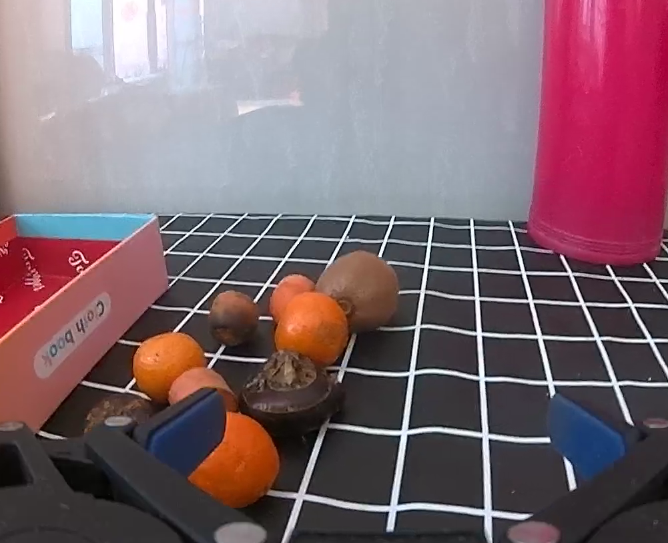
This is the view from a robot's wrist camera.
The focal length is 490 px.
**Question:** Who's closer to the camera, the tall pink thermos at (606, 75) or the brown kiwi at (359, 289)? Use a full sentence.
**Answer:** Comparing how far the tall pink thermos at (606, 75) and the brown kiwi at (359, 289) are from the camera, the nearer is the brown kiwi.

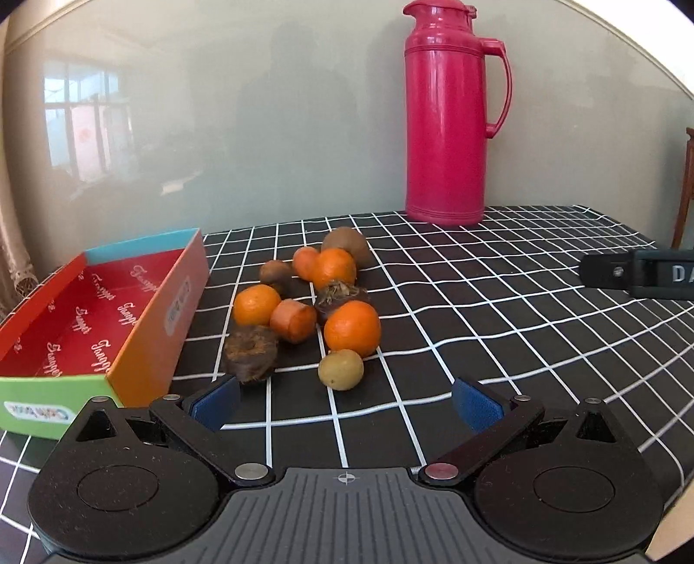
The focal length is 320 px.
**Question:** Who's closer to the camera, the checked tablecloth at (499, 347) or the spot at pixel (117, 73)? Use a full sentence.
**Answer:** Comparing how far the checked tablecloth at (499, 347) and the spot at pixel (117, 73) are from the camera, the nearer is the checked tablecloth at (499, 347).

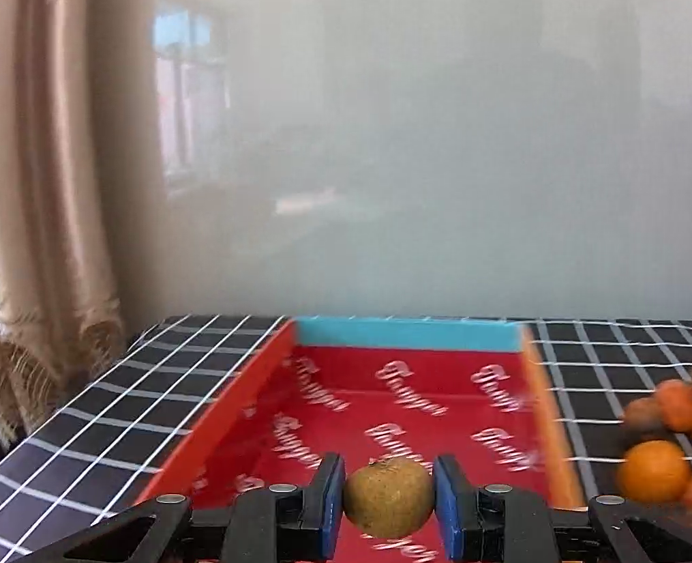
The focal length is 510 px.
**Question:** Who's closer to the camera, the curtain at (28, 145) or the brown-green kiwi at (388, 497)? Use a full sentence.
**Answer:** Comparing how far the curtain at (28, 145) and the brown-green kiwi at (388, 497) are from the camera, the nearer is the brown-green kiwi.

